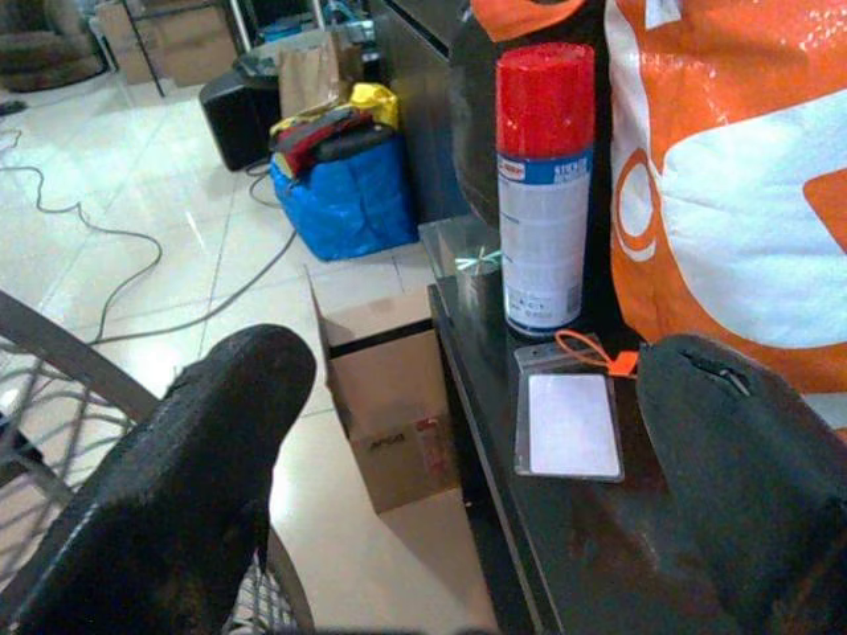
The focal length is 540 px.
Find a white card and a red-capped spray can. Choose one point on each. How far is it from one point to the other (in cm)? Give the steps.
White card: pixel (572, 426), depth ≈ 34.1 cm
Red-capped spray can: pixel (545, 80), depth ≈ 30.1 cm
Offset in the image plane ≈ 20.5 cm
Depth offset = 34.1 - 30.1 = 4.0 cm
Straight-line distance = √(offset in the image plane² + depth offset²) = √(20.5² + 4.0²) = 20.9 cm
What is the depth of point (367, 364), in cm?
86.6
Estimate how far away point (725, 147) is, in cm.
23.9
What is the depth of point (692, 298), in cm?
28.6
